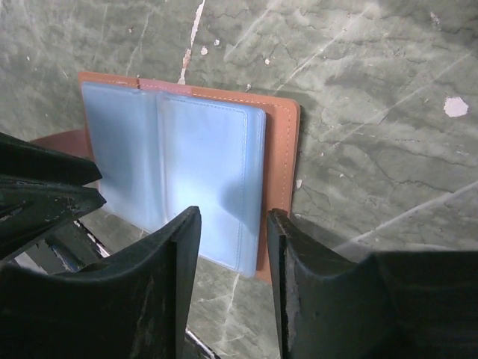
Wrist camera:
Is the fingertip distance to the card holder at pixel <172, 152> shorter than 10 cm? (Y/N)
Y
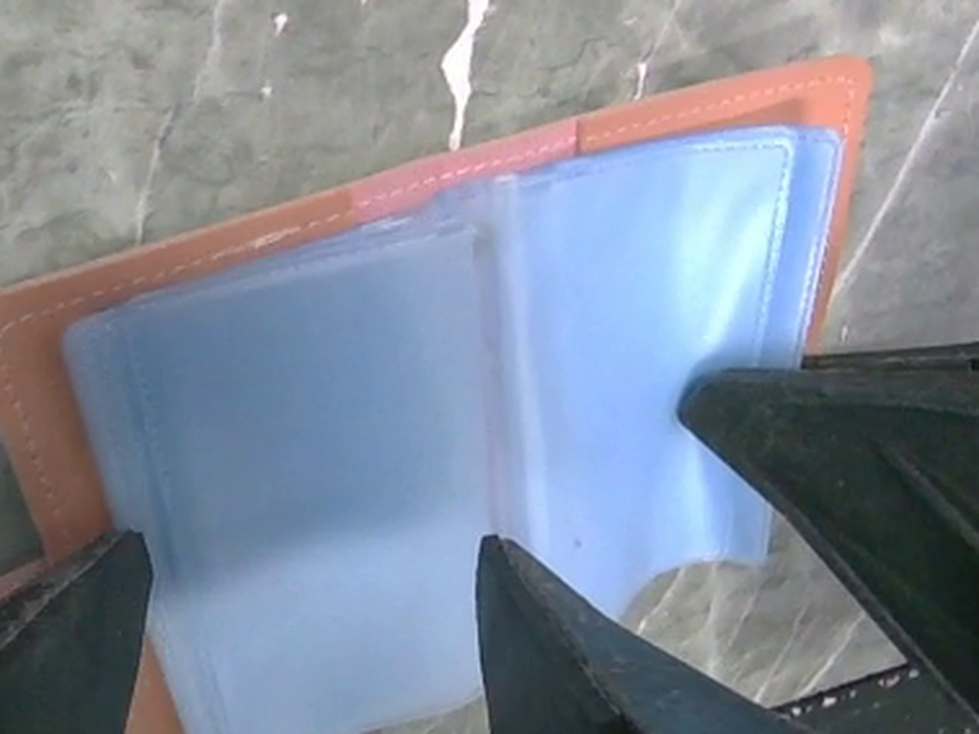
Is the fingertip distance to the card holder at pixel <388, 391> shorter than 4 cm? (Y/N)
Y
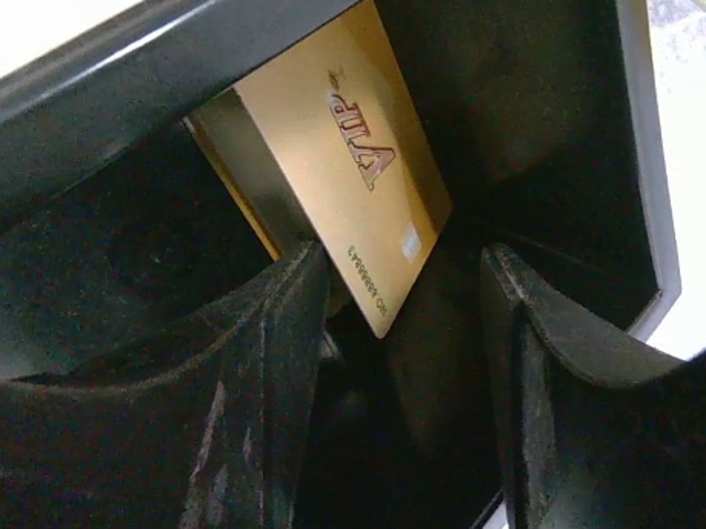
Is the fingertip distance to the orange-gold card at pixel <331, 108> shorter than 9 cm? (Y/N)
Y
